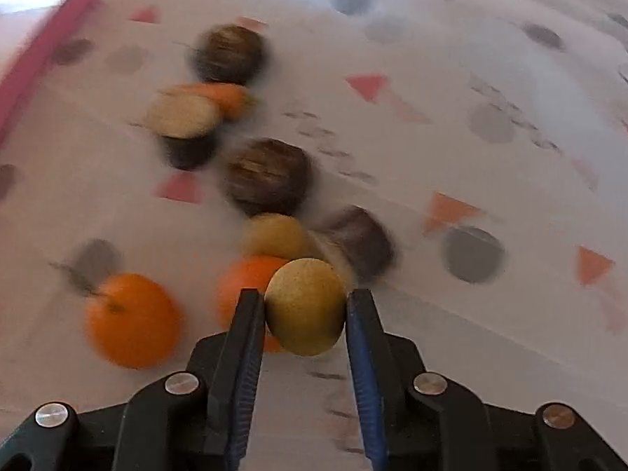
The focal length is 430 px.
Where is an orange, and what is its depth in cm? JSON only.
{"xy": [132, 315], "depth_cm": 15.4}
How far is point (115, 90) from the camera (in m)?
0.27
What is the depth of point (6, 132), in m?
0.25
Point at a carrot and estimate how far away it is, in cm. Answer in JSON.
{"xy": [233, 97], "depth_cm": 23.4}
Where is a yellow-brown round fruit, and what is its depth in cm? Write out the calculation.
Pixel: (303, 296)
Edges: (305, 258), (305, 355)
Size in the image = 355 - 258 = 97 px
True size ≈ 2.8 cm
Distance = focal length * true size / size in the image = 430 * 2.8 / 97 = 12.4 cm
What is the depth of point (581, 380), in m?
0.16
